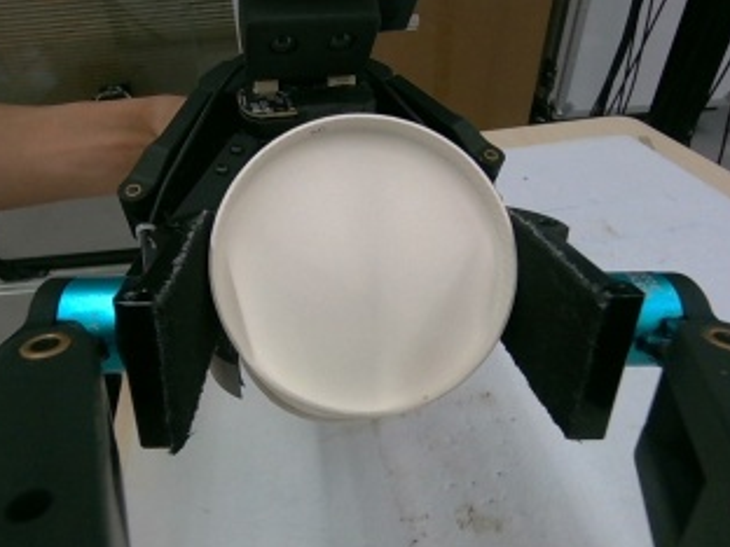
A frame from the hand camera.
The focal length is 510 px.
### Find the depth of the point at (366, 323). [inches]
3.6 inches

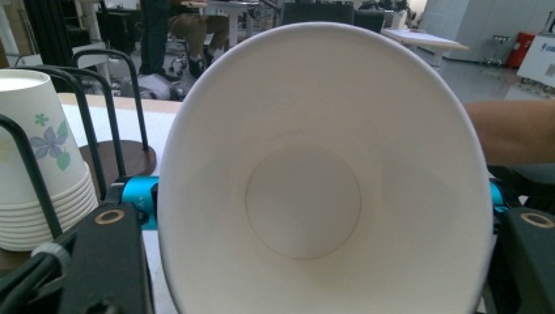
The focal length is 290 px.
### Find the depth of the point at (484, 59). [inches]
158.5 inches

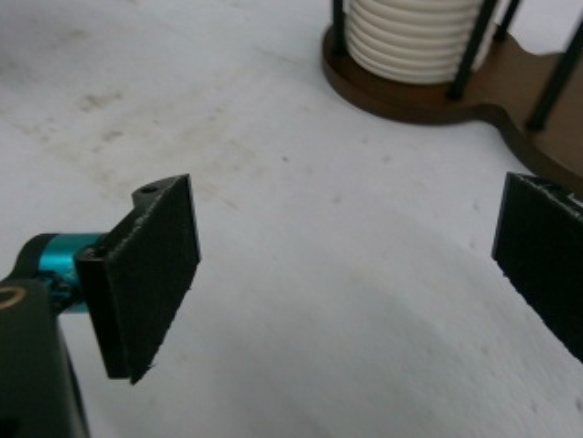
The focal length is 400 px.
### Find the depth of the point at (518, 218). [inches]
3.7 inches

